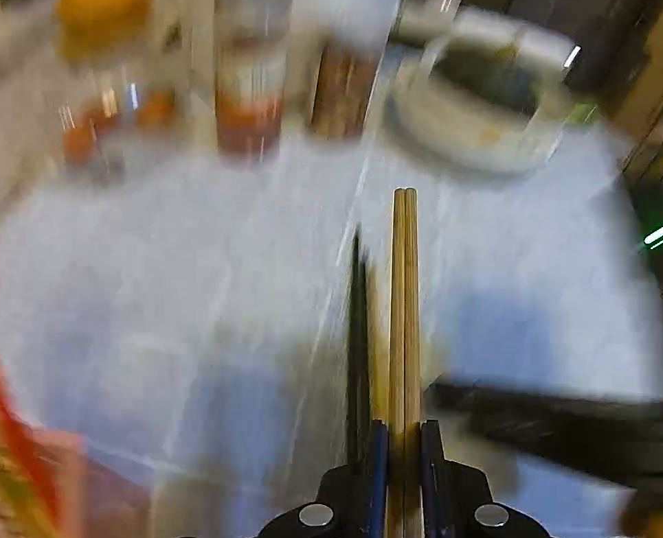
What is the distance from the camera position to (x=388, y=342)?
0.259 meters

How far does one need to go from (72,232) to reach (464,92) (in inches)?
13.07

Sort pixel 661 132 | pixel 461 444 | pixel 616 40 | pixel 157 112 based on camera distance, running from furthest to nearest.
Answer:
pixel 616 40
pixel 661 132
pixel 157 112
pixel 461 444

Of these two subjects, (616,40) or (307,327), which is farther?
(616,40)

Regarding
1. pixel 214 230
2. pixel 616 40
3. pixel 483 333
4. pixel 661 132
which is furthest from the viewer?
pixel 616 40

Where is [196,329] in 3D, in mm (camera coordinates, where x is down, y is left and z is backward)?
(35, 85, -253)

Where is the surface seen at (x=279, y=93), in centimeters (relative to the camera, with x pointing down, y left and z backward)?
(-14.0, 4.5, -31.7)

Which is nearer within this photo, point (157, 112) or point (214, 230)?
point (214, 230)

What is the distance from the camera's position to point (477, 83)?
31.2cm

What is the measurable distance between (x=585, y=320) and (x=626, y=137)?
113.9cm

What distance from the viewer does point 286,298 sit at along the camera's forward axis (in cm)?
27.2

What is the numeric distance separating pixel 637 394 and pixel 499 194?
214 mm

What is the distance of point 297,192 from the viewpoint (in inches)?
13.10

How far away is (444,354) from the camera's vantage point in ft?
0.848

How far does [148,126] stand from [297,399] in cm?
29.9

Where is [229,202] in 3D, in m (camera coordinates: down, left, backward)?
(-0.052, 0.079, -0.319)

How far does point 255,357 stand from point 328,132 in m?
0.215

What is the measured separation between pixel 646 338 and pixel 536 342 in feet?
0.401

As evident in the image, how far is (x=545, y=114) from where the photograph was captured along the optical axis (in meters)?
0.330

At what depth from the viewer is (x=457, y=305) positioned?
0.282 meters

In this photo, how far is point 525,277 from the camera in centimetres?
30.5

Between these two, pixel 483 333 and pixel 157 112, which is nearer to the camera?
pixel 483 333

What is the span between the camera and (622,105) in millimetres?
1011
